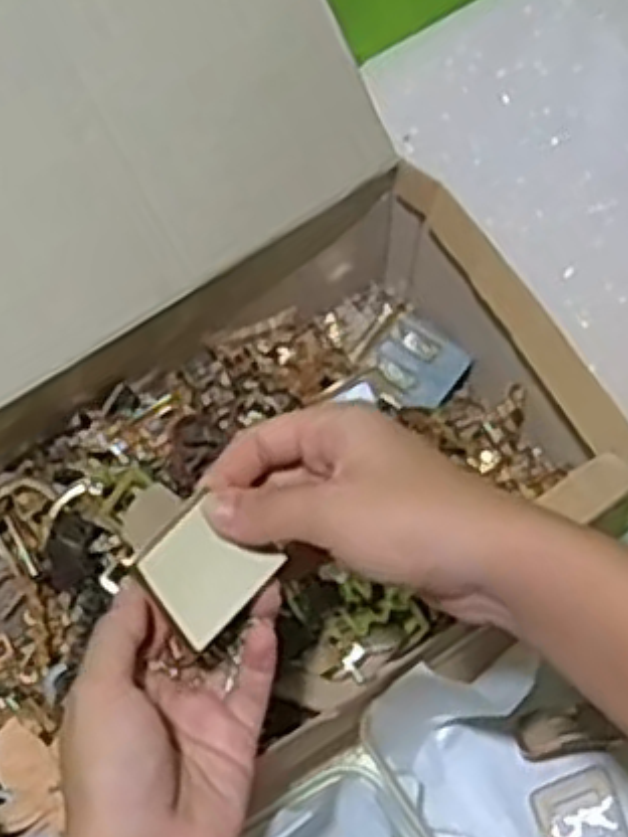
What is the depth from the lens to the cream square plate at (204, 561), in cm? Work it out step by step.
Edge pixels: (129, 507), (245, 613)
Actual size parallel to the image plane ≈ 5.5 cm
Size in pixels = √((245 - 129)² + (613 - 507)²) = 157 px
Focal length ≈ 1230 px
Depth = focal length × actual size / size in pixels = 1230 × 5.5 / 157 = 43.1 cm
